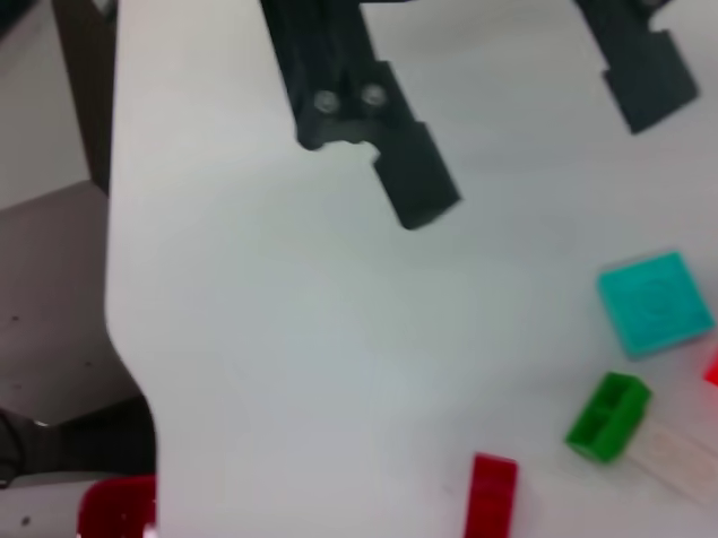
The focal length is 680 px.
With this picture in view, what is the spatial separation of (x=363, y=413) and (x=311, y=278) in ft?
0.201

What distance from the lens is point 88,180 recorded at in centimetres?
57.8

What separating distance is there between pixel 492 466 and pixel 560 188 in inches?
4.74

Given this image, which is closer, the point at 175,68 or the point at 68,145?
the point at 175,68

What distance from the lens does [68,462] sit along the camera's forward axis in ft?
3.388

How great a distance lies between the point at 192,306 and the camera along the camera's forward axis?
29.2 cm

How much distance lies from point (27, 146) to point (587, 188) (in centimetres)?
49.0

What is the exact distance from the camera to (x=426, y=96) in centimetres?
31.7

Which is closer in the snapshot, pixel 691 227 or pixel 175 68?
pixel 691 227

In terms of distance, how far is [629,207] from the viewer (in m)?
0.284

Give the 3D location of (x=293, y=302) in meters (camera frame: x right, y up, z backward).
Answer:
(-0.028, -0.014, -0.287)

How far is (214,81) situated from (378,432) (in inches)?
7.32

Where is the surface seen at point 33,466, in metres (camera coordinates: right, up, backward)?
(-0.486, -0.295, -1.037)

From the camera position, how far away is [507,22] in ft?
1.074

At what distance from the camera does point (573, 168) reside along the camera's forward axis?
294 mm

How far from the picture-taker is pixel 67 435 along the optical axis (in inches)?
41.41

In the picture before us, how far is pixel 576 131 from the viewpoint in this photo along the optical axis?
30.1 cm

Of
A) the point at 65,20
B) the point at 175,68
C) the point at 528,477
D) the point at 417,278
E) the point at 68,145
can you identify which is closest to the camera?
the point at 528,477

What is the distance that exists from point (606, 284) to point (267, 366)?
0.137m

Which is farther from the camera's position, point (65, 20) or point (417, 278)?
point (65, 20)

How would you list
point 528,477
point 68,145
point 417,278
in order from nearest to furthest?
1. point 528,477
2. point 417,278
3. point 68,145

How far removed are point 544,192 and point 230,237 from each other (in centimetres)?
13.7

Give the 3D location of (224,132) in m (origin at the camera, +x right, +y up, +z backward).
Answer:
(-0.063, 0.064, -0.323)
